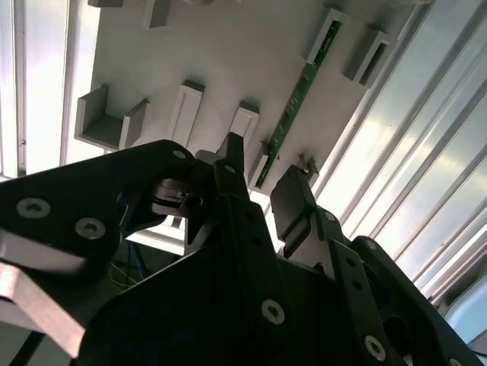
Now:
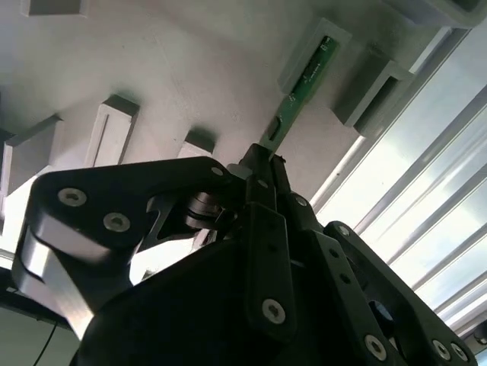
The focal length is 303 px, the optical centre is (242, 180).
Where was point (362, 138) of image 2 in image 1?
[369, 90]
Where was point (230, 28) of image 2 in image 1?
[266, 23]
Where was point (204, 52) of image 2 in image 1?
[249, 42]
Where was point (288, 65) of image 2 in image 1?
[309, 44]
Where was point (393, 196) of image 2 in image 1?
[397, 138]
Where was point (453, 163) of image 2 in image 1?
[441, 106]
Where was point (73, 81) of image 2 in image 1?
[158, 73]
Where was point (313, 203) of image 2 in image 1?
[335, 150]
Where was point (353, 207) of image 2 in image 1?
[367, 150]
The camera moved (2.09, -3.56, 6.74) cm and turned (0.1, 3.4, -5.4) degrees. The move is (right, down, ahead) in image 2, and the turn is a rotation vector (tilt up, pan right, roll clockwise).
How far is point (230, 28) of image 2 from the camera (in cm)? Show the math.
In image 1: (266, 23)
Lens distortion: small
Without the rotation = (266, 23) rotated by (-0.1, -3.4, 5.4) degrees = (263, 26)
Parallax in x = 263 - 230 = 33 px
Pixels from centre = 263 - 242 = 21 px
Depth = (focal length * move right - pixels from centre * move ahead) / parallax = (303 * 2.09 - 21 * 6.74) / 33 = (633.27 - 141.54) / 33 = 491.73 / 33 = 14.9 cm
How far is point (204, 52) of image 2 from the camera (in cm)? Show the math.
In image 1: (249, 42)
Lens distortion: small
Without the rotation = (249, 42) rotated by (-0.1, -3.4, 5.4) degrees = (244, 43)
Parallax in x = 244 - 204 = 40 px
Pixels from centre = 244 - 242 = 2 px
Depth = (focal length * move right - pixels from centre * move ahead) / parallax = (303 * 2.09 - 2 * 6.74) / 40 = (633.27 - 13.48) / 40 = 619.79 / 40 = 15.5 cm
